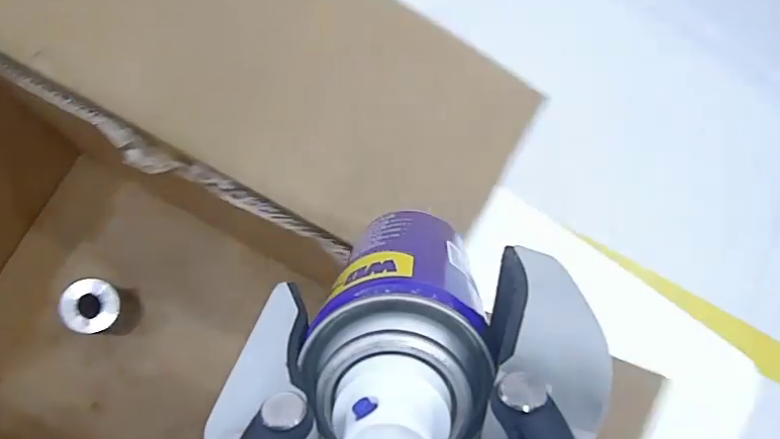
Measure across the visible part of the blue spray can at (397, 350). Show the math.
Real span ≈ 3.9 cm
Endpoints: (304, 381), (484, 322)
Span in pixels = √((484 − 304)² + (381 − 322)²) = 189 px
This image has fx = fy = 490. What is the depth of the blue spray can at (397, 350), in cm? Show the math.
Depth = focal length × real span / span in pixels = 490 × 3.9 / 189 = 10.1 cm
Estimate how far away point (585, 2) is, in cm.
126.5
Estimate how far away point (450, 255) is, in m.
0.14
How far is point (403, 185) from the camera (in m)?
0.26
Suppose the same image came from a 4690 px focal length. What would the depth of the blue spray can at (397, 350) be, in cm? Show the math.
Depth = focal length × real span / span in pixels = 4690 × 3.9 / 189 = 96.8 cm
